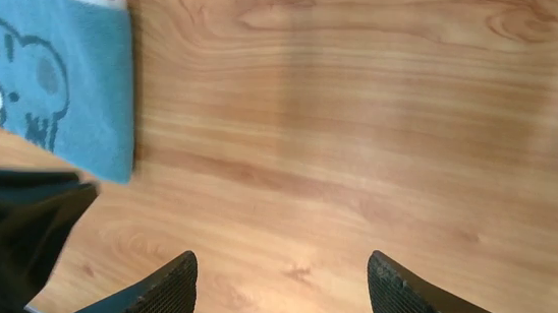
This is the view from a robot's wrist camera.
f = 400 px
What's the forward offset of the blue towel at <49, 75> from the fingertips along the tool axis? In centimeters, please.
About 19.0 cm
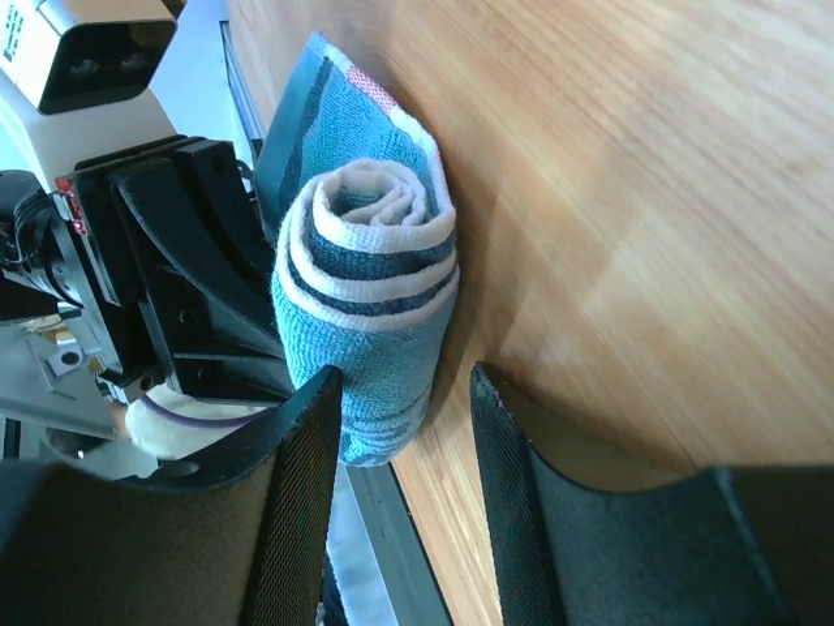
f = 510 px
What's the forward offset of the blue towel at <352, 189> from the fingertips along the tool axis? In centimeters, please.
About 3.4 cm
